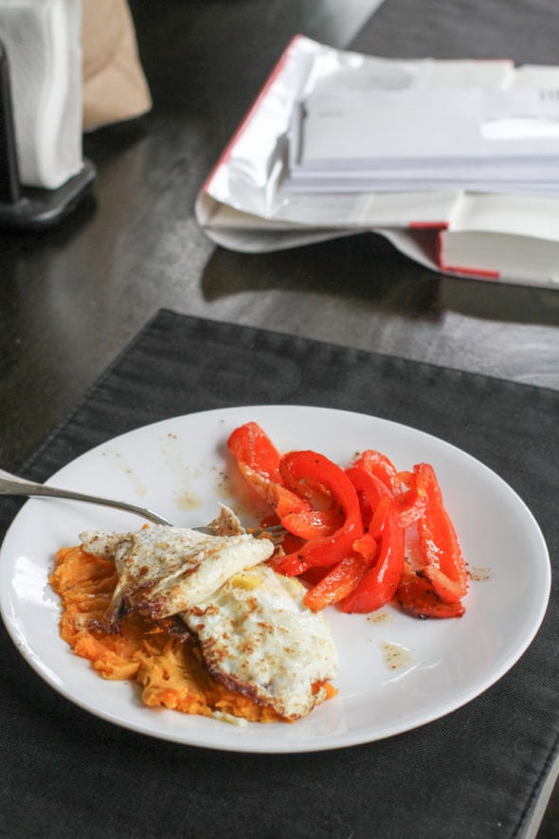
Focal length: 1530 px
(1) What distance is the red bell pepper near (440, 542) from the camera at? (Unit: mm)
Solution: 753 millimetres
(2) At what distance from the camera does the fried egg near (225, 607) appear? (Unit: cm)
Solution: 68.2 centimetres
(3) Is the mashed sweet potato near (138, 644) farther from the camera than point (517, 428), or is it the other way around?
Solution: point (517, 428)
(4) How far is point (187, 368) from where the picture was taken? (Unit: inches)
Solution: 37.3 inches
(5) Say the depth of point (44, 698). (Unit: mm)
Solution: 704 millimetres
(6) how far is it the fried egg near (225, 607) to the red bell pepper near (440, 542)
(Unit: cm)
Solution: 12.7 centimetres
